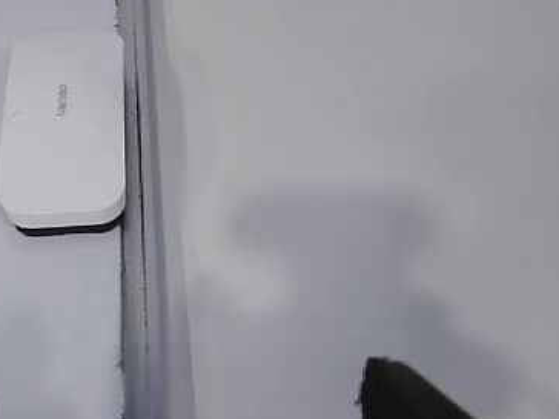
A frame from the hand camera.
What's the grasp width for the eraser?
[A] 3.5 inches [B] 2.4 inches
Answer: B
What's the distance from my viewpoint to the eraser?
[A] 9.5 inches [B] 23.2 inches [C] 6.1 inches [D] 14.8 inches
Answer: D
